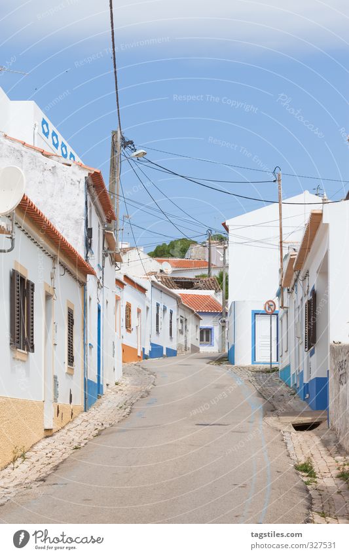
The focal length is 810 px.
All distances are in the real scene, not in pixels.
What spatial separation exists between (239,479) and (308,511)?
1.64 meters

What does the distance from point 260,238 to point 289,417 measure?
2377 cm

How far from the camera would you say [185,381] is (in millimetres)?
25125

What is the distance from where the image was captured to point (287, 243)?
38.0 m

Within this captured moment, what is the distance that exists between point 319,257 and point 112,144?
11.0 m

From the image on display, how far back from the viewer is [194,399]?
803 inches

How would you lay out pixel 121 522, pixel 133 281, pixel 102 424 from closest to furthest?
pixel 121 522 < pixel 102 424 < pixel 133 281

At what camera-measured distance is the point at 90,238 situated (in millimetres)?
19875

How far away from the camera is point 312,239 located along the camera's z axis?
1784 centimetres

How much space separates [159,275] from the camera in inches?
2328

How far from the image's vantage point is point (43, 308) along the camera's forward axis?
48.2 ft

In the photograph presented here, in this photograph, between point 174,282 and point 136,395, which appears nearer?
point 136,395

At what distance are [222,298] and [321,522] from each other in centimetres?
4947

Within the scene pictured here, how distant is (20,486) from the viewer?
10.0 m

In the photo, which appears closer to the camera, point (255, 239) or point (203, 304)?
point (255, 239)

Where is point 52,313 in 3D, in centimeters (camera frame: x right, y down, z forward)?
(-236, 68, 1550)

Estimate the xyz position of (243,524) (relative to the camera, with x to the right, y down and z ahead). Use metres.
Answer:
(0.62, 2.20, 7.21)

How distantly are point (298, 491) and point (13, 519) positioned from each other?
337cm

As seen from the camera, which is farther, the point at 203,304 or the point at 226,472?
the point at 203,304

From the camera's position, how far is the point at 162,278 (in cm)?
5734

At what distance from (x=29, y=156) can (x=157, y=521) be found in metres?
12.9

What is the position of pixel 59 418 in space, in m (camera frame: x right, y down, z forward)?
(-2.24, 2.73, 15.72)

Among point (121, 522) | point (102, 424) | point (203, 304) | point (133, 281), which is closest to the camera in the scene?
point (121, 522)
